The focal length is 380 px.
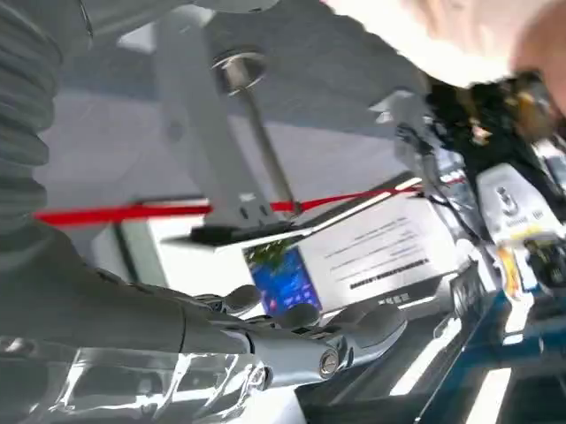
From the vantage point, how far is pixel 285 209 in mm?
1868

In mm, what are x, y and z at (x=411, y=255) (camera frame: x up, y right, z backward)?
(-815, 2397, -6987)

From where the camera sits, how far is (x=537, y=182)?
5.140 ft

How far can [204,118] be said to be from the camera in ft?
4.730

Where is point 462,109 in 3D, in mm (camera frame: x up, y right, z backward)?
(508, 887, -1833)

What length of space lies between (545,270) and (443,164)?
0.703m

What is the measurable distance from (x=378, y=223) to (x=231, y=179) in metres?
6.068

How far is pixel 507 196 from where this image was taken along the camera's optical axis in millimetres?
1613

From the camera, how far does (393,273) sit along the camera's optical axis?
7086 mm

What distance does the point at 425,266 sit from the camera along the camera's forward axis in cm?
692.6

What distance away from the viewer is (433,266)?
688.9 cm

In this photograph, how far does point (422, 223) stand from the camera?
22.691ft

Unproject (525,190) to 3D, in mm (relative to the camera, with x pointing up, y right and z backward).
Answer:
(93, 1035, -1566)

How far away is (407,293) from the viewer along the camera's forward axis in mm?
7025
